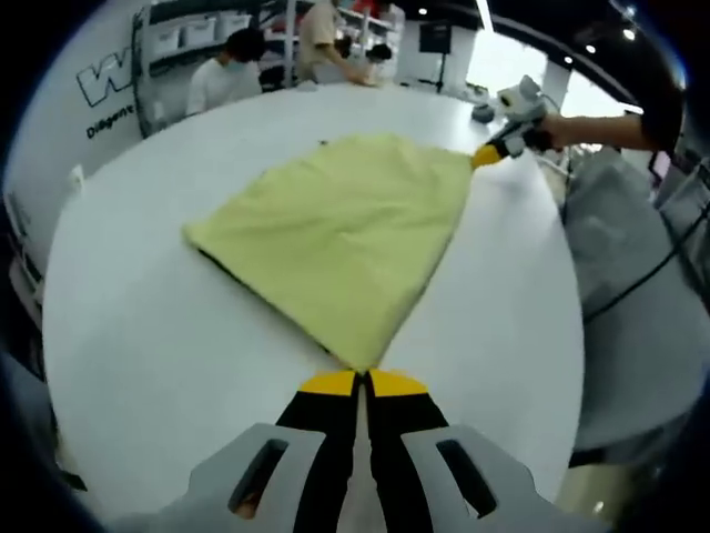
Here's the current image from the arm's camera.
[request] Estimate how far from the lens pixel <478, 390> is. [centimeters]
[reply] 12.7
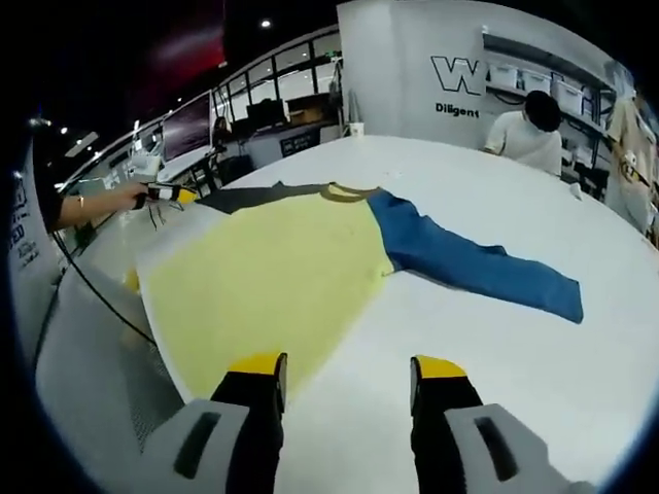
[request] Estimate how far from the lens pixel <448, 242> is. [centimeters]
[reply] 28.8
